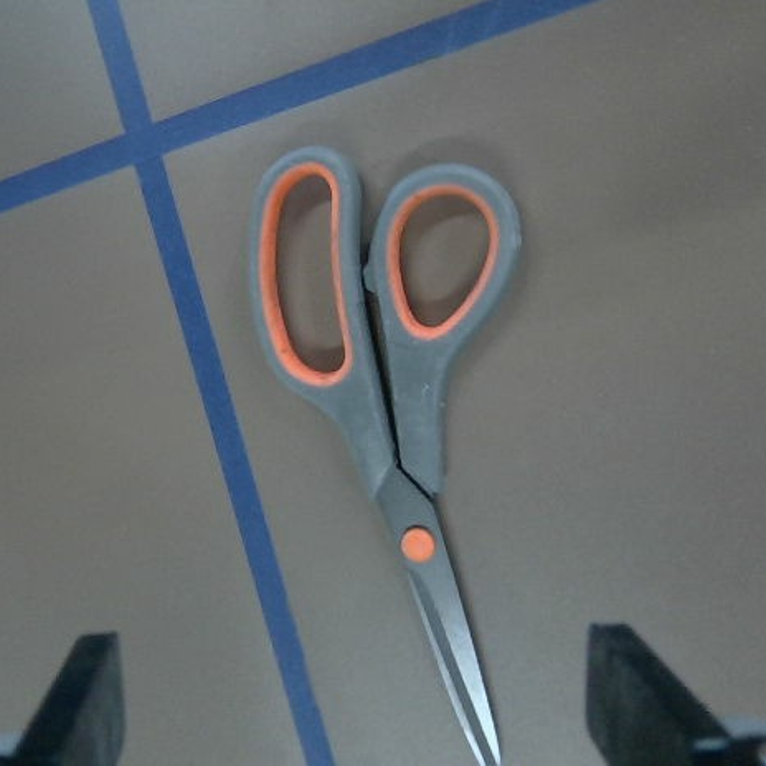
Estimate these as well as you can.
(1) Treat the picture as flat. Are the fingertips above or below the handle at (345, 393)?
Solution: The fingertips appear below the handle at (345, 393) in the picture.
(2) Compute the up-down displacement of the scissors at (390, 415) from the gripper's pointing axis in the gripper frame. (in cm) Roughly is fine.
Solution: Moving 4 centimeters up aligns it.
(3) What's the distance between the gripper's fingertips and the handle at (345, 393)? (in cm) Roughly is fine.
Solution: 8 centimeters from the fingertips.
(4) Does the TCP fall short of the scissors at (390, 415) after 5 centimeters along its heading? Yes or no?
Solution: yes
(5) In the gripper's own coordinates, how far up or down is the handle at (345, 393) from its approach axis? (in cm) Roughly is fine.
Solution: Move the gripper 4 centimeters up.
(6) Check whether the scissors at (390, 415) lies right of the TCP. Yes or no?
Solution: yes
